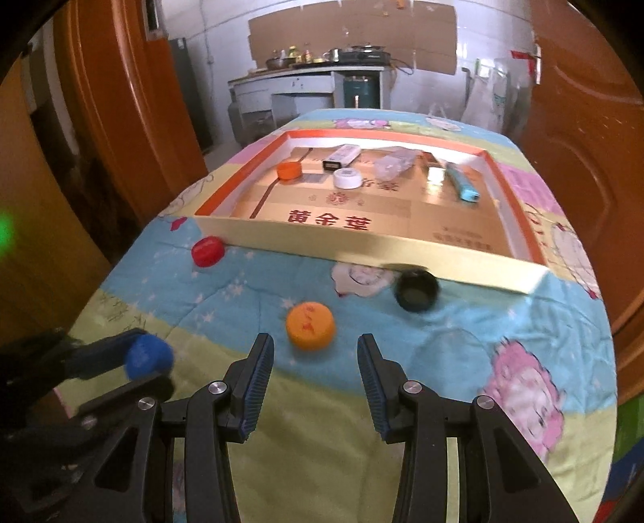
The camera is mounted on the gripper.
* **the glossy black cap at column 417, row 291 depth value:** 15.3 cm
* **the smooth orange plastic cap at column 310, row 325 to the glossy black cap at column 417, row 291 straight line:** 7.2 cm
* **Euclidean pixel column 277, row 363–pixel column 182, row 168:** 30.9 cm
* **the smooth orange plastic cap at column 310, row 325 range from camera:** 14.5 cm
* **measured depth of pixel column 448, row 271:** 15.9 cm
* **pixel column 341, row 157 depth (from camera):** 27.7 cm
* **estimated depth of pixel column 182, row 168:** 29.5 cm
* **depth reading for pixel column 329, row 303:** 16.6 cm
